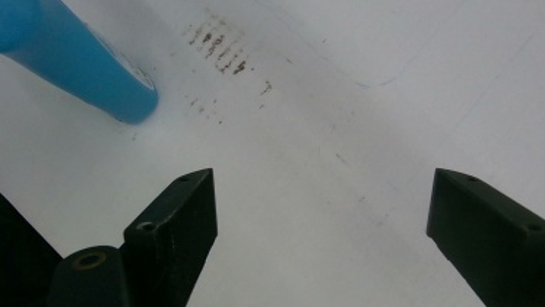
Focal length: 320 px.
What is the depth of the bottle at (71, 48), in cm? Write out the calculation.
Physical size ≈ 4.1 cm
Edges: (53, 84), (84, 24)
Apparent size = sqrt((84 - 53)^2 + (84 - 24)^2) = 68 px
Distance from the camera = focal length * physical size / apparent size = 320 * 4.1 / 68 = 19.3 cm
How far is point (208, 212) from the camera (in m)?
0.10
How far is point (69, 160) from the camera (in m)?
0.29
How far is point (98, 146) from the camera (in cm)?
29.5
